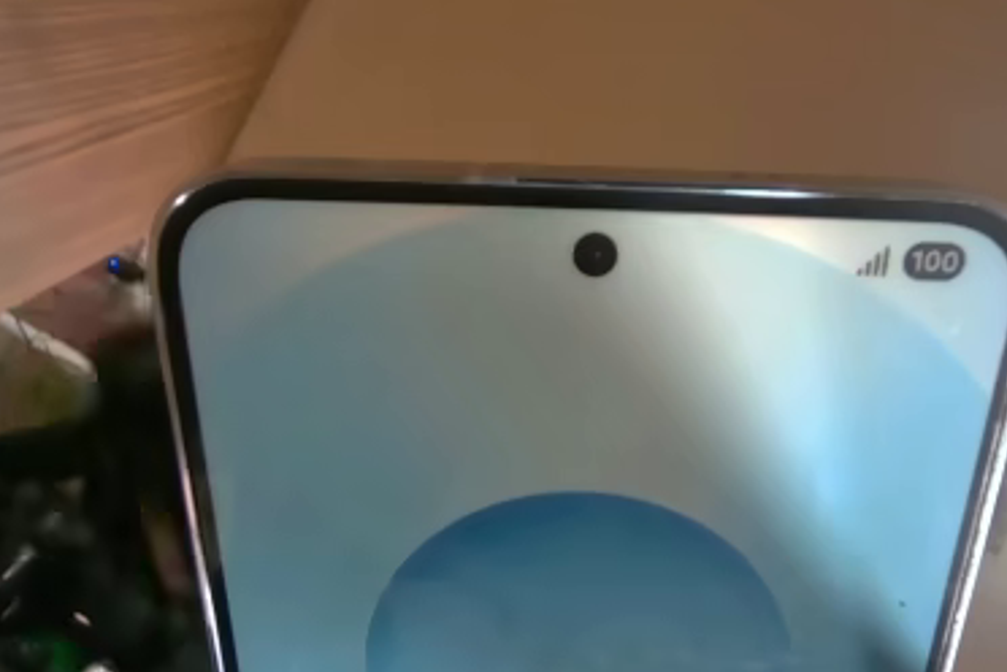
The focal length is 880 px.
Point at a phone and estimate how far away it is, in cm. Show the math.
Location: (594, 418)
Edges: (198, 548), (978, 548)
Size in pixels = 978 − 198 = 780 px
Actual size ≈ 7.1 cm
Distance = focal length × actual size ÷ size in pixels = 880 × 7.1 ÷ 780 = 8.0 cm
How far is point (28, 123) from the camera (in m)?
0.51
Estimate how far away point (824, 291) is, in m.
0.07
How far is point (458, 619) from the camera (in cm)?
8.2
